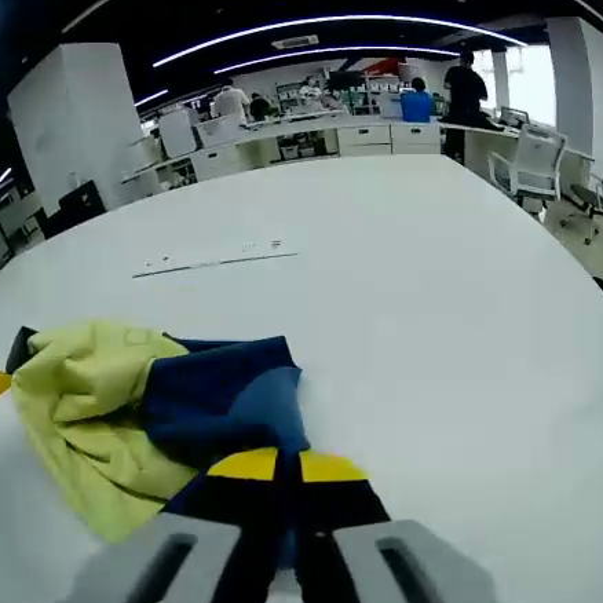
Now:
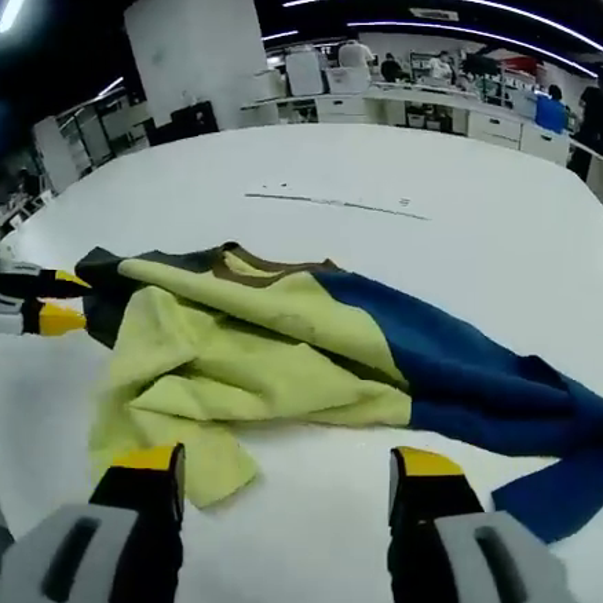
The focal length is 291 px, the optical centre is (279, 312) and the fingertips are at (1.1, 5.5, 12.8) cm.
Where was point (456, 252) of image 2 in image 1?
[332, 276]
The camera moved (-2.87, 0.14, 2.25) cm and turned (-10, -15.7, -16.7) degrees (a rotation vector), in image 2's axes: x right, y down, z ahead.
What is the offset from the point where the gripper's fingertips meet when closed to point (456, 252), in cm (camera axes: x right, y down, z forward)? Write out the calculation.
In image 1: (332, 276)
Lens distortion: too large to triangulate
Depth by eye: about 27.4 cm
Right of the camera: about 19.5 cm
Down from the camera: about -6.6 cm
Offset = (right, down, depth) - fingertips = (19.5, -6.6, 27.4) - (1.1, 5.5, 12.8) = (18.4, -12.1, 14.6) cm
Would closing now pinch that exact spot? no
